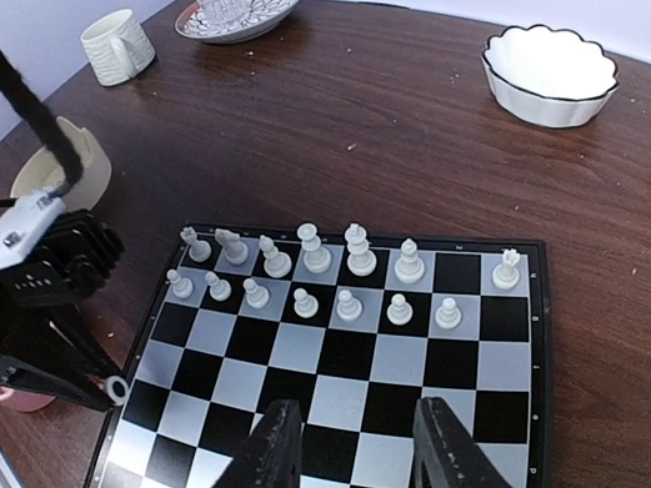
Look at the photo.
the board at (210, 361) left/right from fingers	left: 9.5 cm
pre-approach fingertip alignment for the cream bowl at (551, 76)	right: 21.0 cm, up: 3.7 cm
fingertips to the board along approach axis	12.5 cm
